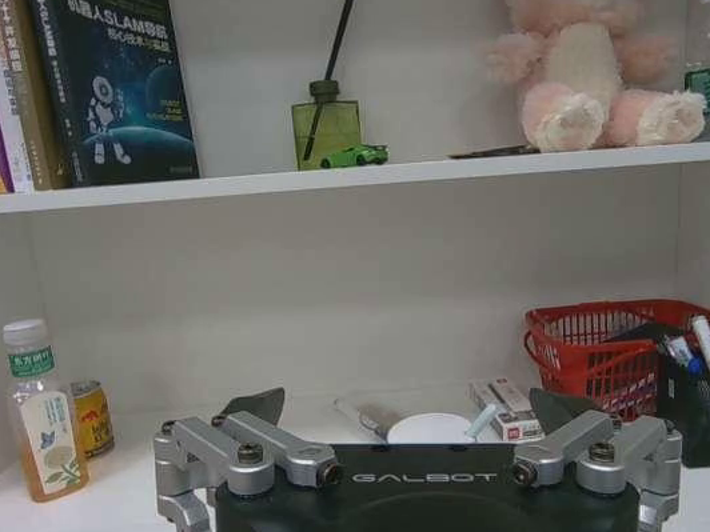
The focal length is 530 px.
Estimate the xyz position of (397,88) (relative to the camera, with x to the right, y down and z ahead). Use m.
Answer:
(0.059, -0.246, 0.734)

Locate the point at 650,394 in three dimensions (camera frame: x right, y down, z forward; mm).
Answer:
(370, 160, 633)

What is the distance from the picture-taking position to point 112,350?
2.643 ft

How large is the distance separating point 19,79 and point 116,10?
0.151 m

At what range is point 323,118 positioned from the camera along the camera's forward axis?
2.313 ft

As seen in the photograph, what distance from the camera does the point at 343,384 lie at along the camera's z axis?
31.97 inches

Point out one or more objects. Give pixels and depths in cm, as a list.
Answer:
- bottle (42,412): 58.6 cm
- red basket (611,348): 60.9 cm

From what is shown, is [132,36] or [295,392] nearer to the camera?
[132,36]

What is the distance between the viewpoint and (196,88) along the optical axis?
733 millimetres

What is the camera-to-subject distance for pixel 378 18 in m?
0.717

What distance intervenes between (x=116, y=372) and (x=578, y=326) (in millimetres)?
707

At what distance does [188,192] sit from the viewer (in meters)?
0.455

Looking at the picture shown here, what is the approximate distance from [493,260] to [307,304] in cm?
28.4

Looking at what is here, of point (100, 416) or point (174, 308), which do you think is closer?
point (100, 416)

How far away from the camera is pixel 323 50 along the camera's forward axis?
72.5 centimetres

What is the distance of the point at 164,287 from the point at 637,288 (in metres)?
0.713

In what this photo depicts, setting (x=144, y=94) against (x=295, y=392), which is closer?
(x=144, y=94)

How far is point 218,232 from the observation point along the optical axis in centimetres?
77.3
